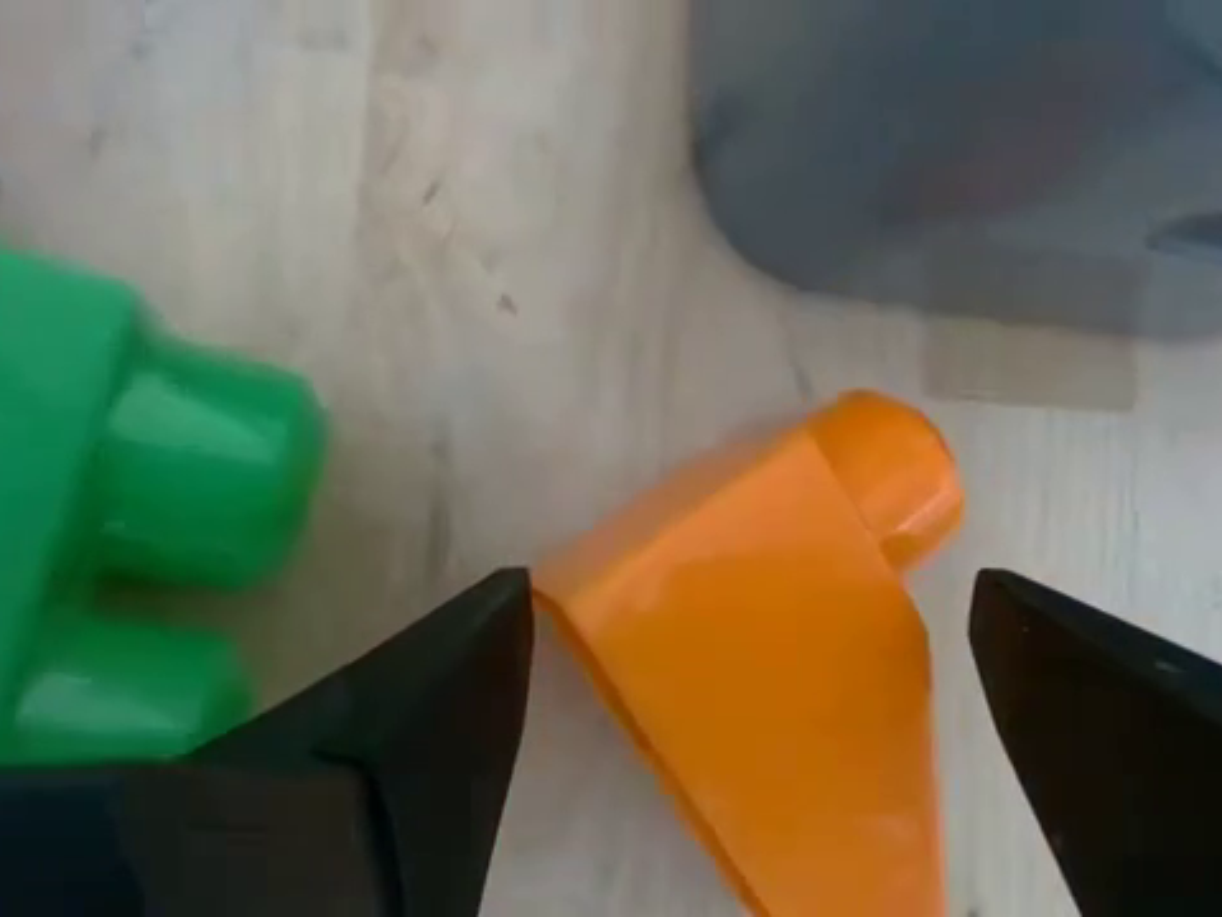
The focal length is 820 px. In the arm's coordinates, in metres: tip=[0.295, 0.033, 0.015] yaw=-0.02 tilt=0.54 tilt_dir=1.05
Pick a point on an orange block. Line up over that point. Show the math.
Orange block: pixel (767, 635)
Going straight down, the gripper lands at: (758, 600)
Offset right in the image ≈ -0.002 m
Offset up in the image ≈ -0.004 m
Image right, in the arm's axes = (cos(yaw), sin(yaw)) = (cos(-0.02), sin(-0.02)) = (1.000, -0.020)
Image up, in the arm's axes = (-sin(yaw), cos(yaw)) = (0.020, 1.000)
Move = offset right × image right + offset up × image up = -0.002 × (1.000, -0.020) + (-0.004) × (0.020, 1.000) = (-0.002, -0.004) m
Goal = tip + move = (0.295, 0.033) + (-0.002, -0.004) = (0.293, 0.029) m
Length of the move = √((-0.002)² + (-0.004)²) = 0.004 m
Lined up before moving (within 0.02 m)? 0.004 < 0.02, so yes
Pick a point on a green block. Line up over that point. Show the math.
Green block: pixel (67, 510)
Going straight down, the gripper lands at: (758, 600)
Offset right in the image ≈ -0.075 m
Offset up in the image ≈ 0.009 m
Image right, in the arm's axes = (cos(yaw), sin(yaw)) = (cos(-0.02), sin(-0.02)) = (1.000, -0.020)
Image up, in the arm's axes = (-sin(yaw), cos(yaw)) = (0.020, 1.000)
Move = offset right × image right + offset up × image up = -0.075 × (1.000, -0.020) + 0.009 × (0.020, 1.000) = (-0.075, 0.010) m
Goal = tip + move = (0.295, 0.033) + (-0.075, 0.010) = (0.220, 0.043) m
Length of the move = √((-0.075)² + 0.010²) = 0.076 m
Lined up before moving (within 0.02 m)? 0.076 ≥ 0.02, so no
